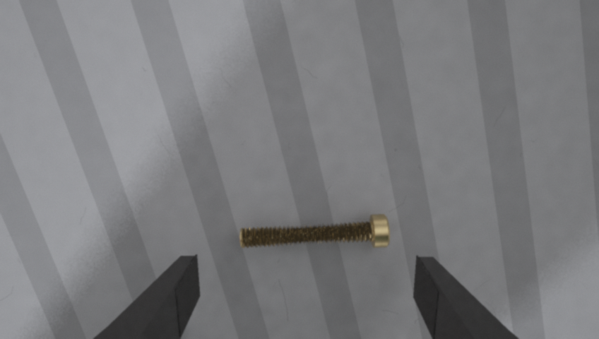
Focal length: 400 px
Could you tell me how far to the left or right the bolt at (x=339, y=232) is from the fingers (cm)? Right: 1.2cm
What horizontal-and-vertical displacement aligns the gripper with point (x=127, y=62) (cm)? Left: 6.4cm; up: 7.5cm
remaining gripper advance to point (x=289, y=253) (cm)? 1.4cm
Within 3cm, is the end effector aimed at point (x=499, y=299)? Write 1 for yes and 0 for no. 0
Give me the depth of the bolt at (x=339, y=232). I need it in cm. 14.6cm
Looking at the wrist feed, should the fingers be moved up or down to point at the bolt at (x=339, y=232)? Up
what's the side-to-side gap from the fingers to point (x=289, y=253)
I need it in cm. Left: 0.6cm
